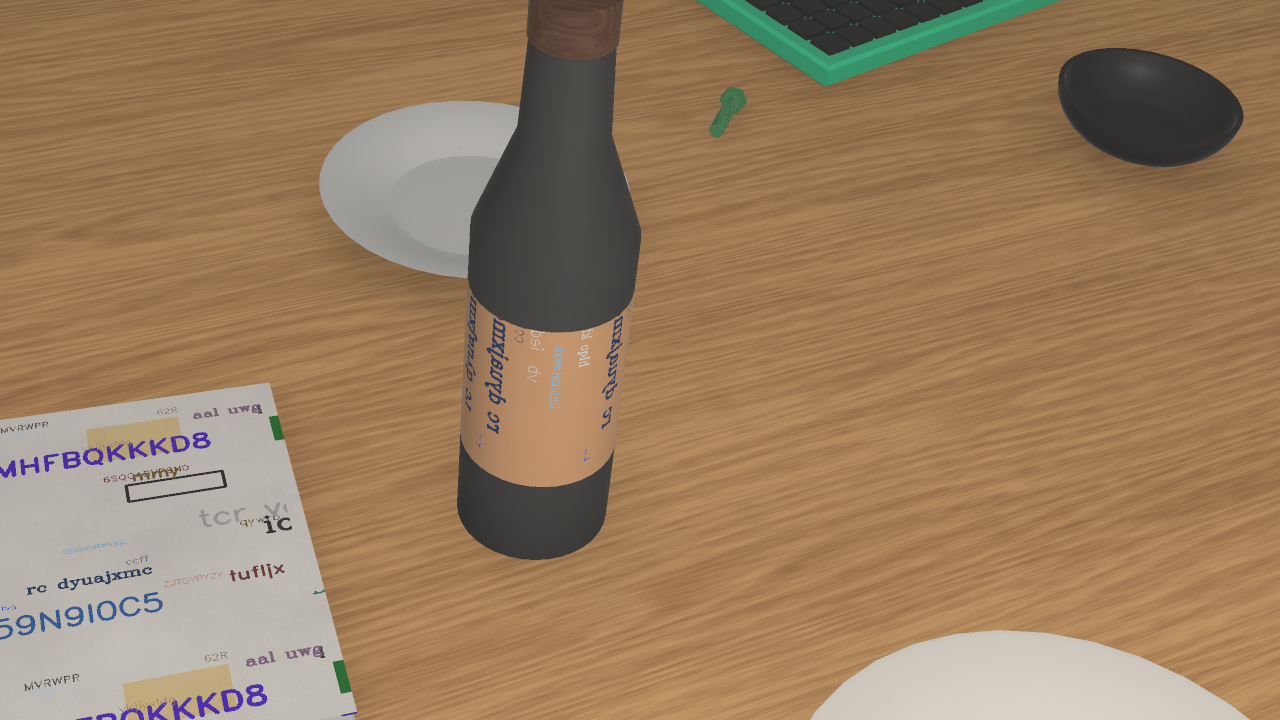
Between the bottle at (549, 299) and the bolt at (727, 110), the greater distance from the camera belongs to the bolt.
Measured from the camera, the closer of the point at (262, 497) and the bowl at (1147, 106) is the point at (262, 497).
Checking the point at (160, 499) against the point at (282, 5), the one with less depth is the point at (160, 499).
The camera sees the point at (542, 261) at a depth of 57 centimeters.
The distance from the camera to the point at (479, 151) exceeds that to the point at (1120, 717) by 25 centimeters.
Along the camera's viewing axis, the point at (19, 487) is 65 centimeters out.
